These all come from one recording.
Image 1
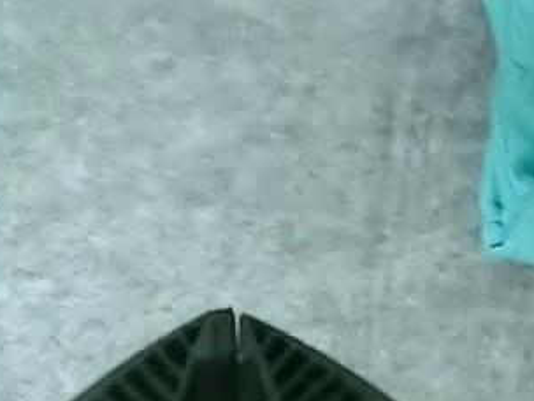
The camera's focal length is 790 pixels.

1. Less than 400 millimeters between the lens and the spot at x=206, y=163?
Yes.
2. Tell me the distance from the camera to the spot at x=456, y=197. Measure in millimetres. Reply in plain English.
Roughly 260 millimeters from the viewpoint.
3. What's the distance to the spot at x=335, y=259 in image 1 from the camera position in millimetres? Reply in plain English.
About 269 millimeters from the camera.
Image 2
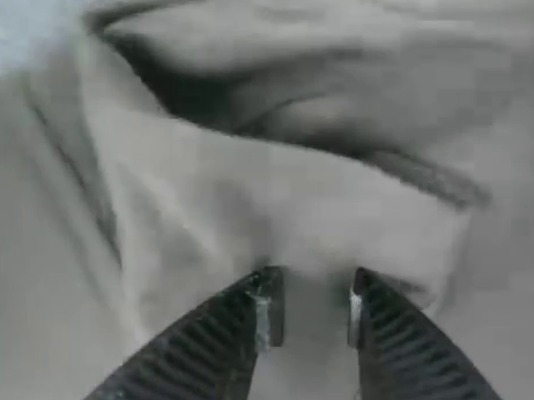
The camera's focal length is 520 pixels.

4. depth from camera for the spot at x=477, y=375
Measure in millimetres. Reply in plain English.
It's about 89 millimeters away.
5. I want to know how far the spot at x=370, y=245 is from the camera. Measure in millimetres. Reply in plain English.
Somewhere near 128 millimeters.
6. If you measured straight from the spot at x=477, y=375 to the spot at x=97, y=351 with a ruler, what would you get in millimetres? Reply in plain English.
~102 millimeters
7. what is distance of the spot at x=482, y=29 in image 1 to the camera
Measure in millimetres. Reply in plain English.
Roughly 257 millimeters.
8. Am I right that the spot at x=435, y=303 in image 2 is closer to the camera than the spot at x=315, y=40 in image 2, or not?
No.
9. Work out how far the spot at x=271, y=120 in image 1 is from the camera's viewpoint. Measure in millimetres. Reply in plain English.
It's 272 millimeters away.
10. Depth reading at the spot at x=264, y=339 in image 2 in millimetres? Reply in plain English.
About 119 millimeters.
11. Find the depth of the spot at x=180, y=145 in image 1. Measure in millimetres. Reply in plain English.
The depth is 279 millimeters.
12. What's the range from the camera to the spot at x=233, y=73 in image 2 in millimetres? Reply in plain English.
Roughly 118 millimeters.
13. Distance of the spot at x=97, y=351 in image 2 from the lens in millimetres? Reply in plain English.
148 millimeters or so.
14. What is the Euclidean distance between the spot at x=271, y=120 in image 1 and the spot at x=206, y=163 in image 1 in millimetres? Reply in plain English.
Roughly 27 millimeters.
